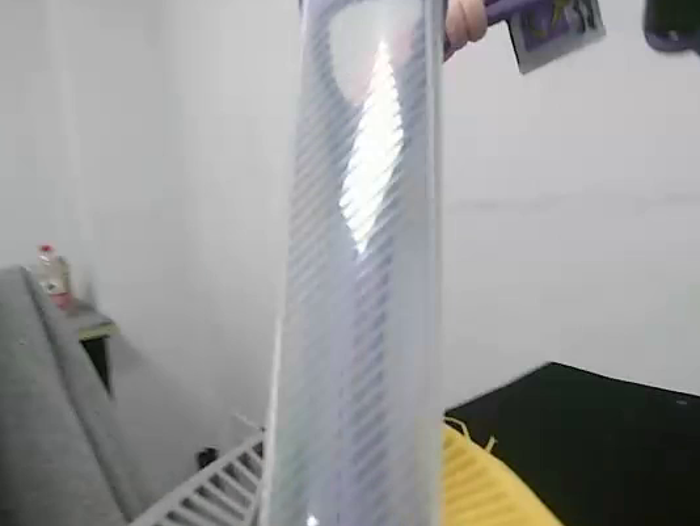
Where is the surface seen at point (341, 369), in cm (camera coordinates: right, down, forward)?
(-0.2, 2.1, 11.8)

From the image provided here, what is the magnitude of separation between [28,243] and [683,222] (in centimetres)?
169.0

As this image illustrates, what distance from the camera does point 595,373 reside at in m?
0.77

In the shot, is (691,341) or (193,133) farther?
(193,133)

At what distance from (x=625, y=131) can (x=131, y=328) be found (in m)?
1.46

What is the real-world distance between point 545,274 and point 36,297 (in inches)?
25.77

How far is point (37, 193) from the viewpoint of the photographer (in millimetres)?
1740

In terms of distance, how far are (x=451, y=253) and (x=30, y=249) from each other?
1.33 m

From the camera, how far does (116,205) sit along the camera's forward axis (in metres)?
1.75

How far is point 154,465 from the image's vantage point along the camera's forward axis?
5.829 ft

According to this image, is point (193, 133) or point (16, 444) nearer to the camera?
point (16, 444)

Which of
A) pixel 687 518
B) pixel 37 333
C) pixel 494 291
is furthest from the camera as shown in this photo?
pixel 494 291

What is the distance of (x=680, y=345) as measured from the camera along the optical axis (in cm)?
70.9

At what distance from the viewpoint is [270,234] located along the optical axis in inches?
62.22

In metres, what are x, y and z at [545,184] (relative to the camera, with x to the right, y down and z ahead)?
(0.271, -0.109, 0.838)

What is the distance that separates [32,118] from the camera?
5.643ft

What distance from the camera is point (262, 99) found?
59.97 inches

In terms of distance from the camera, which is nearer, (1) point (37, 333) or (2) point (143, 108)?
(1) point (37, 333)

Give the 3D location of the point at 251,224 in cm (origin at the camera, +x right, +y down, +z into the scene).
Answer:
(-27.8, -10.6, 166.7)

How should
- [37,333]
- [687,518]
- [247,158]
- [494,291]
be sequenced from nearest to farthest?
[687,518]
[37,333]
[494,291]
[247,158]

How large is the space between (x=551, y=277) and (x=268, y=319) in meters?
0.97

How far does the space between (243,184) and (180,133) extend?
0.950 feet

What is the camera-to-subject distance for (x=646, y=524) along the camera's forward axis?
464 mm
